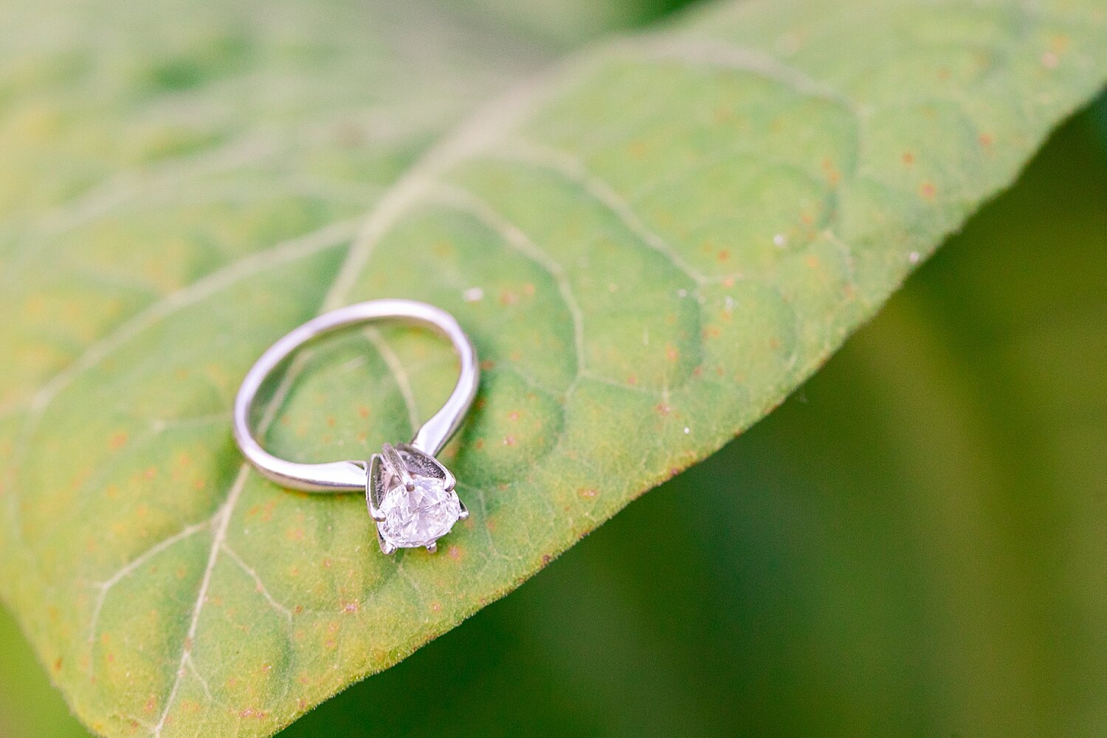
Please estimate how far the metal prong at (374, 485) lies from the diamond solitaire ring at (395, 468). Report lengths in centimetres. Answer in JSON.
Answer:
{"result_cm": 0.2}
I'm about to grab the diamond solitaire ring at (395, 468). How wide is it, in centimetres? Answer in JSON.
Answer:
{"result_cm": 2.0}
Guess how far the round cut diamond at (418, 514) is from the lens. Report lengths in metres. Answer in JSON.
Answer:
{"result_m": 0.084}
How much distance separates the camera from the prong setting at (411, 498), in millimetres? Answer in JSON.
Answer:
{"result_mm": 84}
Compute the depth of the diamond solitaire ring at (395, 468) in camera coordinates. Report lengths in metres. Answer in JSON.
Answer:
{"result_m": 0.086}
